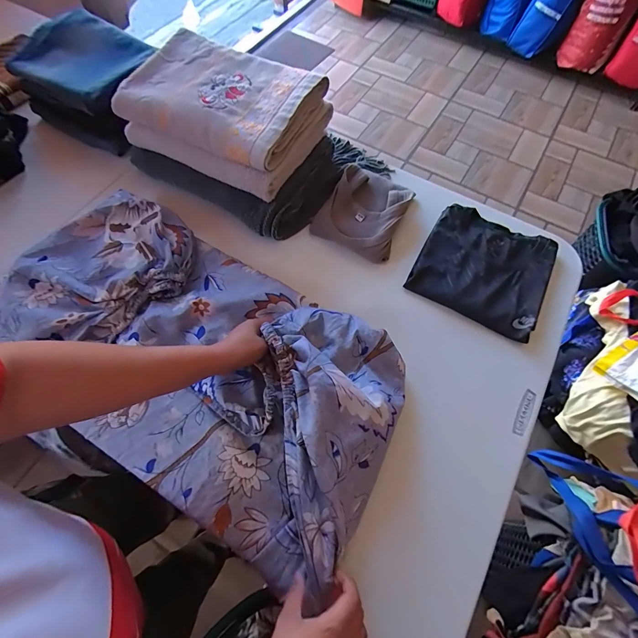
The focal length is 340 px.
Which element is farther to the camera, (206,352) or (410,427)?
(410,427)

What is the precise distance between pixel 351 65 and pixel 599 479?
2.430 m

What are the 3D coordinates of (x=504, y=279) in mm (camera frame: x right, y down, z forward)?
(335, -70, 605)

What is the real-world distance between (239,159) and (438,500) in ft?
2.088

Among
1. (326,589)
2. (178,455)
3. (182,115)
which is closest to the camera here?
(326,589)

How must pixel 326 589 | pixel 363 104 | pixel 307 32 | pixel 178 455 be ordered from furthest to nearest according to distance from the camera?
pixel 307 32, pixel 363 104, pixel 178 455, pixel 326 589

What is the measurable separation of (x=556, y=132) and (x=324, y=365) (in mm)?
2267

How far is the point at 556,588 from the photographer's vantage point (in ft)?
2.194

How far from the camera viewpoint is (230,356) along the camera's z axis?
1.503 feet

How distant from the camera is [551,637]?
0.630m

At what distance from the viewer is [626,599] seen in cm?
61.6

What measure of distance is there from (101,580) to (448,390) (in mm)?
508

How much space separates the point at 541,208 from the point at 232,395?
183.1cm

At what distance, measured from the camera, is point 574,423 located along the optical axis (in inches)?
34.02

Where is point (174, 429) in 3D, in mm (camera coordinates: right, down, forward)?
(-217, 165, 501)

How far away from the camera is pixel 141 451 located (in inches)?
19.28

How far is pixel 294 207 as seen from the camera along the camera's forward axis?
2.062ft

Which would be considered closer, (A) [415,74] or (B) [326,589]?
(B) [326,589]

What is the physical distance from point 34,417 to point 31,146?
739mm

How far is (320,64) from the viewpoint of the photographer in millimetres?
2111

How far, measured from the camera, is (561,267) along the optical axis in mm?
626

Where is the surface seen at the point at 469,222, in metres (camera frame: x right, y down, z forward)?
(0.292, -0.188, 0.648)

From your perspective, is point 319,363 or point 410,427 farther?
point 410,427
